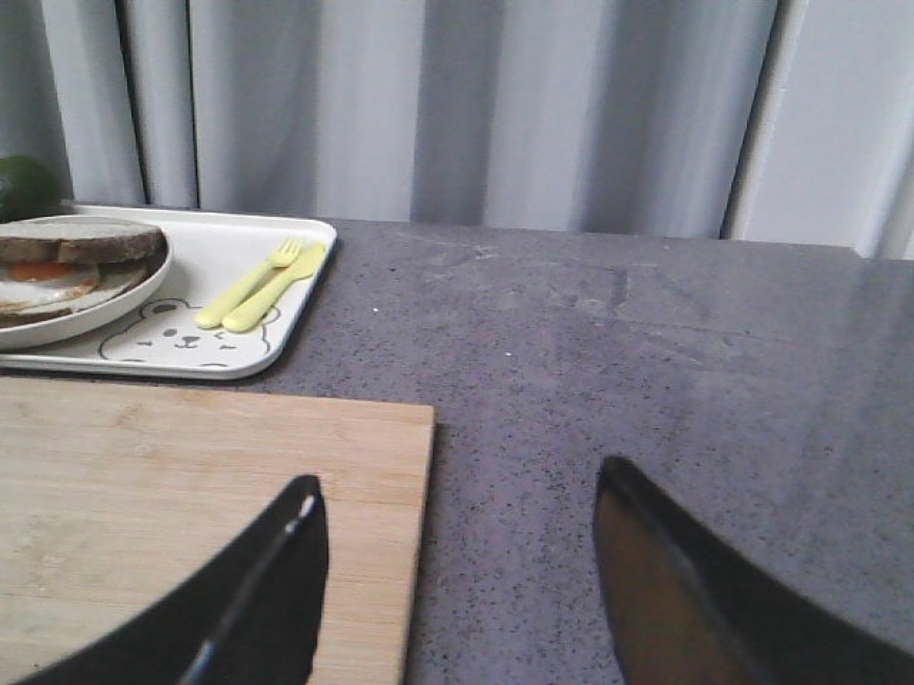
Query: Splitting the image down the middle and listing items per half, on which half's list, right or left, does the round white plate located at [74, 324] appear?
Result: Left
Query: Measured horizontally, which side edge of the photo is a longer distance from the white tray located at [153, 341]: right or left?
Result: Right
